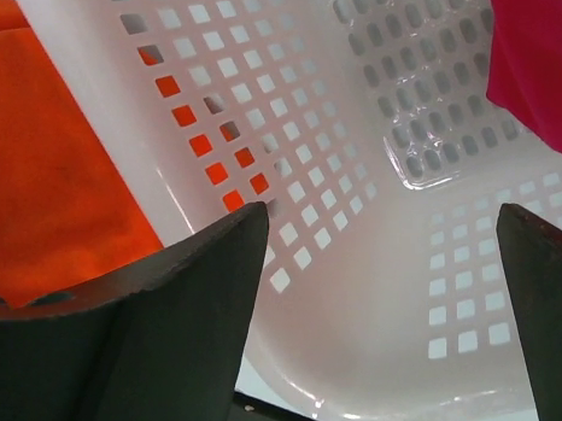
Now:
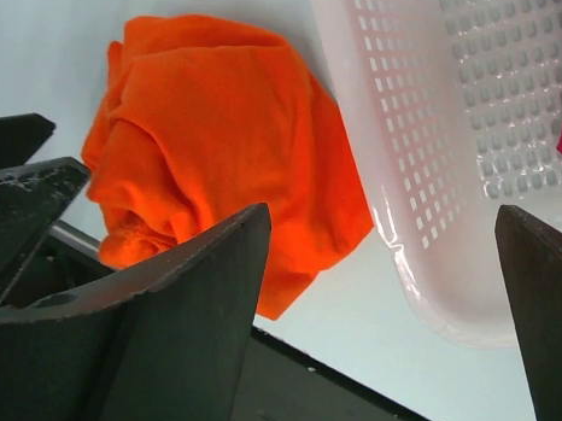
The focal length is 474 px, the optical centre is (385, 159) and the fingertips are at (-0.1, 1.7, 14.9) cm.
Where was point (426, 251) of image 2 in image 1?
[279, 296]
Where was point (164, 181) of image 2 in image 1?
out of view
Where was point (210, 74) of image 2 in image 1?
out of view
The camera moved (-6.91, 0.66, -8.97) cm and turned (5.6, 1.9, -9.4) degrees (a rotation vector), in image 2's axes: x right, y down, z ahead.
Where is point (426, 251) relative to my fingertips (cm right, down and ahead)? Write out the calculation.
Match in image 1: (279, 296)
Lens distortion: small
With the camera's turn undone = (279, 296) rotated by (-5.6, -1.9, 9.4) degrees = (233, 328)
Shift in x = 233 - 426 = -193 px
Pixels from centre = 233 - 385 = -152 px
Depth = (focal length · move right - pixels from centre · move ahead) / shift = (474 · (-6.91) - (-152) · (-8.97)) / (-193) = (-3275.34 - 1363.44) / (-193) = -4638.78 / (-193) = 24.0 cm
Right of the camera = (x - centre x) · depth / focal length = (426 - 385) · 24.0 / 474 = 2.1 cm
Down from the camera = (y - centre y) · depth / focal length = (251 - 159) · 24.0 / 474 = 4.7 cm
Offset = (right, down, depth) - fingertips = (2.1, 4.7, 24.0) - (-0.1, 1.7, 14.9) = (2.2, 3.0, 9.1) cm
Is that point where the fingertips would close? no
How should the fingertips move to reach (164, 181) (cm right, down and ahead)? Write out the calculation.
Match in image 1: out of view, so can't triangulate
Estimated depth ≈ 22.3 cm
Right of the camera = (x - centre x) · depth / focal length = (164 - 385) · 22.3 / 474 = -10.4 cm
Down from the camera = (y - centre y) · depth / focal length = (181 - 159) · 22.3 / 474 = 1.0 cm
Offset = (right, down, depth) - fingertips = (-10.4, 1.0, 22.3) - (-0.1, 1.7, 14.9) = (-10.3, -0.7, 7.4) cm
Is that point where the fingertips would close? no
